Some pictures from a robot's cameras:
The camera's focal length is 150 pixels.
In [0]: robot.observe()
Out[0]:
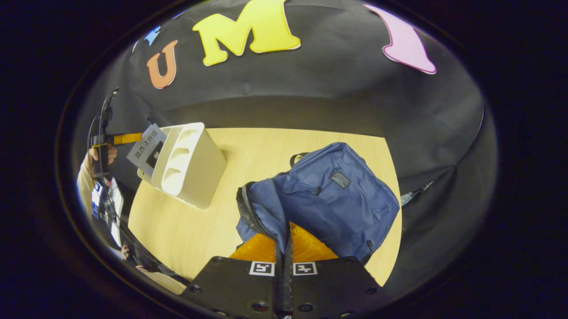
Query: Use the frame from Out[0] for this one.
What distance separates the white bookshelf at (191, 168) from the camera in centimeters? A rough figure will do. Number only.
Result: 34
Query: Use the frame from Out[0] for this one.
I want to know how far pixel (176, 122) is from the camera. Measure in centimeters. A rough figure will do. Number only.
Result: 68
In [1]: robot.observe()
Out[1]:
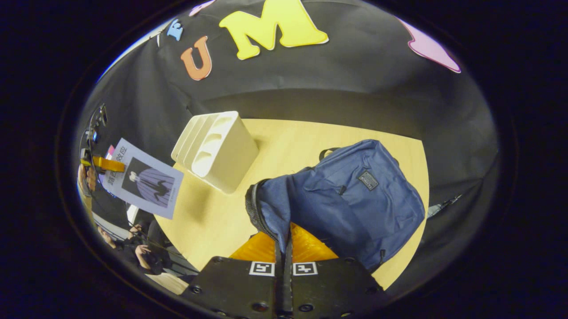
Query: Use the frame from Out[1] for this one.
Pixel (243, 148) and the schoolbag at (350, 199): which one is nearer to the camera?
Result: schoolbag at (350, 199)
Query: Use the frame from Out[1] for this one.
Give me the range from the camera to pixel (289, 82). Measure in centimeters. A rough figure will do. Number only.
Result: 40
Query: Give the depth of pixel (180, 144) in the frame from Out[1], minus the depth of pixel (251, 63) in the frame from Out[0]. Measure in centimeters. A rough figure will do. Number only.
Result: 26
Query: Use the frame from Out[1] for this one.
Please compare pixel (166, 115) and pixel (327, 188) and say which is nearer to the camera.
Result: pixel (327, 188)
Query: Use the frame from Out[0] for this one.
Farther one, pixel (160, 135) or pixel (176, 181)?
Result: pixel (160, 135)
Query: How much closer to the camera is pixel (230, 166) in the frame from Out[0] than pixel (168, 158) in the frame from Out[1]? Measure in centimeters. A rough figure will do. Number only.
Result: 58
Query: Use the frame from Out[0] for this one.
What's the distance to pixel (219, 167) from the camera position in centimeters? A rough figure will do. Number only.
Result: 48
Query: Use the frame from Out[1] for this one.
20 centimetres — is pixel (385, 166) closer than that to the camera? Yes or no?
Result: no
